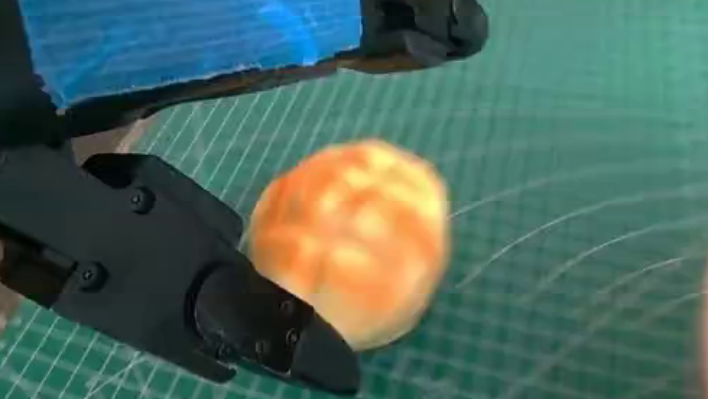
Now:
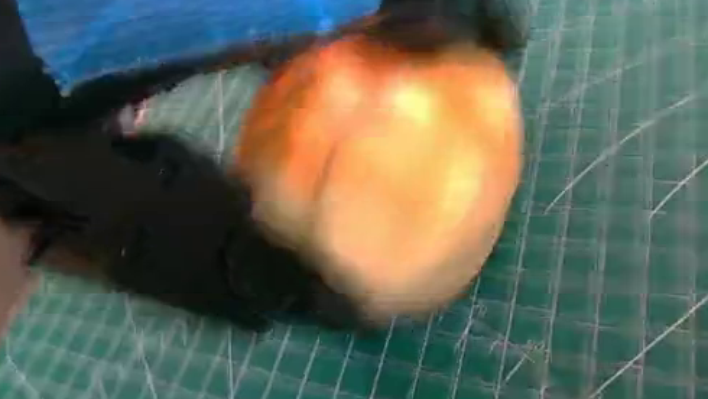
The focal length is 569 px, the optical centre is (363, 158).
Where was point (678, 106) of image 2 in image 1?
[552, 224]
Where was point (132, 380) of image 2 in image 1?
[127, 390]
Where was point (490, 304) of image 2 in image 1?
[416, 352]
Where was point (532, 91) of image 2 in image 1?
[455, 194]
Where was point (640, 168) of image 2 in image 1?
[523, 265]
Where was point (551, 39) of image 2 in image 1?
[471, 154]
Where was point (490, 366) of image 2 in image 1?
[413, 396]
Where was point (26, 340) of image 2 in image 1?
[18, 348]
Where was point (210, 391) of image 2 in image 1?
out of view
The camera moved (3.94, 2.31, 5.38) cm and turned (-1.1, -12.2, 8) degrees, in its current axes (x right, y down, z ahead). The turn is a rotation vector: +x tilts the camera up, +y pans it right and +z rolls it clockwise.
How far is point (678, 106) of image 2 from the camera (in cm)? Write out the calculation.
Match in image 1: (552, 224)
Lens distortion: small
Corrected for the turn = (552, 224) rotated by (1.1, 12.2, -8) degrees = (706, 180)
Shift in y = 180 - 106 = 74 px
Pixels from centre = 180 - 158 = 22 px
Depth = (focal length * move down - pixels from centre * move ahead) / shift = (569 * 2.31 - 22 * 5.38) / 74 = (1314.39 - 118.36) / 74 = 1196.03 / 74 = 16.2 cm
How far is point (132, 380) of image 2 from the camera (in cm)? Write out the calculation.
Match in image 1: (127, 390)
Lens distortion: small
Corrected for the turn = (127, 390) rotated by (1.1, 12.2, -8) degrees = (291, 385)
Shift in x = 291 - 132 = 159 px
Pixels from centre = 291 - 363 = -72 px
Depth = (focal length * move right - pixels from centre * move ahead) / shift = (569 * 3.94 - (-72) * 5.38) / 159 = (2241.86 - (-387.36)) / 159 = 2629.22 / 159 = 16.5 cm
